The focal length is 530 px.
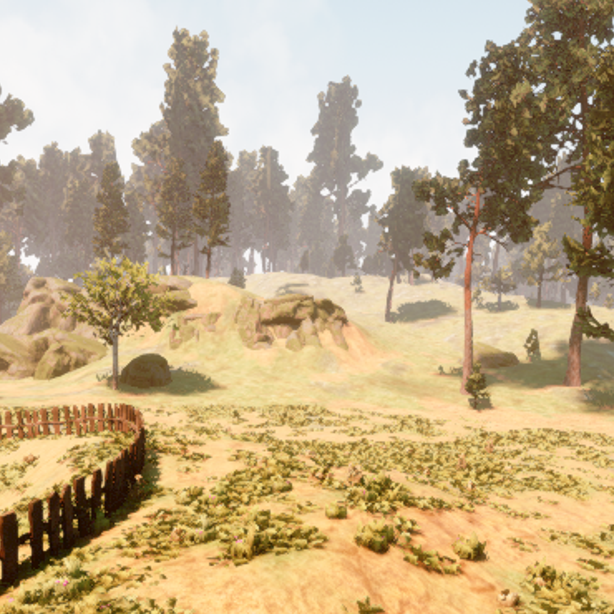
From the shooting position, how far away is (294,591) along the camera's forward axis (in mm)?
7911

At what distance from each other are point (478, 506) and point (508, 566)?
13.3 feet

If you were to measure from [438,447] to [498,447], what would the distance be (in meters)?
3.49

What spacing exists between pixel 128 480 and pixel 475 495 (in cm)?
1063

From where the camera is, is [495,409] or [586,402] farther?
[586,402]

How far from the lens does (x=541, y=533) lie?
13.8 metres

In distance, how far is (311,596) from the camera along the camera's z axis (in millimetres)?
7889

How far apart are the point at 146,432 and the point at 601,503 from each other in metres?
17.0

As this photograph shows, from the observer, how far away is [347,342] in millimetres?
57782

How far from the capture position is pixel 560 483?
1963 centimetres

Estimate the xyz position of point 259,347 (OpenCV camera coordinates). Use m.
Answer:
(-4.73, 4.53, 54.28)

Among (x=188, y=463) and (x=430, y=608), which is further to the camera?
(x=188, y=463)

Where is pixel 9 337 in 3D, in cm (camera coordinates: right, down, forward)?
(-3119, 372, 5723)

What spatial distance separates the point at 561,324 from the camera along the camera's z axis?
72544mm

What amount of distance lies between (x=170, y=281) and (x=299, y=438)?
3705cm

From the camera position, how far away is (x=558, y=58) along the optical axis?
1945 inches

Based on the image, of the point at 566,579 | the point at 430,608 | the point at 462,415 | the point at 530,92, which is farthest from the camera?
the point at 530,92

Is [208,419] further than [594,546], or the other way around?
[208,419]

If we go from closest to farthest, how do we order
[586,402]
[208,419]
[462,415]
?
[208,419] < [462,415] < [586,402]

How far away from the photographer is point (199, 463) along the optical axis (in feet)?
53.3

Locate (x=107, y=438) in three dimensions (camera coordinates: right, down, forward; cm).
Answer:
(-732, 497, 1931)

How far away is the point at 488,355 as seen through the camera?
58432 mm

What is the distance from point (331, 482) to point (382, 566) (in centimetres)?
404
